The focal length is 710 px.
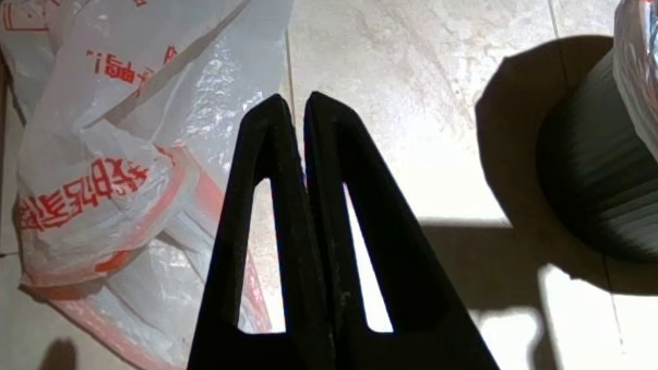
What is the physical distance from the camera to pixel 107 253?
0.509 metres

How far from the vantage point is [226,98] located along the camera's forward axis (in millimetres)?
763

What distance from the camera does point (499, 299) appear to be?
0.796m

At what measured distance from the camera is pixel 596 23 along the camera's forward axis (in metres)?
0.939

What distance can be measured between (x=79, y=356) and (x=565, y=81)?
64.2 cm

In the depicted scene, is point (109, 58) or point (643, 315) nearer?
point (109, 58)

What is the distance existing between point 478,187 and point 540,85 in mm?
160

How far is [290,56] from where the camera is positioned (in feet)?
2.800

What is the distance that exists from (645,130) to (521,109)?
28.3 centimetres

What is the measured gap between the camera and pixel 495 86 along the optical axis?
88.5 cm

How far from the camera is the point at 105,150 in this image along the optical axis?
1.591 feet

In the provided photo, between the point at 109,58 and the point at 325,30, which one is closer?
the point at 109,58

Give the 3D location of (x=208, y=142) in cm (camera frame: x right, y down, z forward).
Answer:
(-12.4, -4.5, 73.0)

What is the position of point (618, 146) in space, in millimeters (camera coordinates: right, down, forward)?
(273, -38, 725)

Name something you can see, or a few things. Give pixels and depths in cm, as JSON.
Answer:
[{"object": "bin", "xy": [584, 185], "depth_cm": 79.4}]

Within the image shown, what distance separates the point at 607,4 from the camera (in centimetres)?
95.1

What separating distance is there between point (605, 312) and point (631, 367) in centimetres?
5.8

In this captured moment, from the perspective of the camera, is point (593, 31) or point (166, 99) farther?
point (593, 31)
